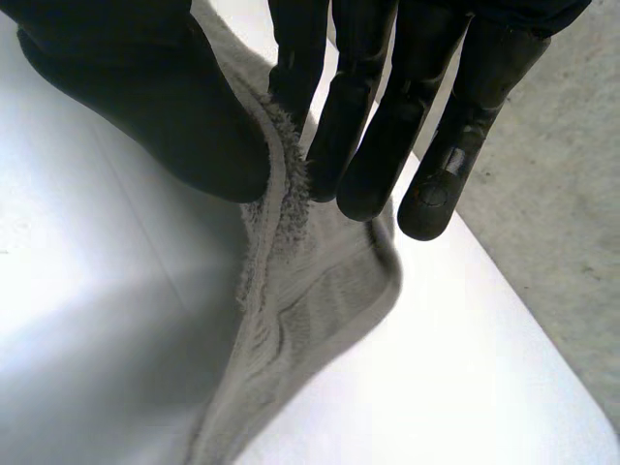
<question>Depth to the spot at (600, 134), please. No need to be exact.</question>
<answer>about 53 cm</answer>
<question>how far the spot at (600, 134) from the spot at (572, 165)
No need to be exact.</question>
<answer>about 5 cm</answer>
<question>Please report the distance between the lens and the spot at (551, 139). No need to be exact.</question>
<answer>about 56 cm</answer>
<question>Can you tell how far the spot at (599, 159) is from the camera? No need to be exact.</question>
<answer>about 53 cm</answer>
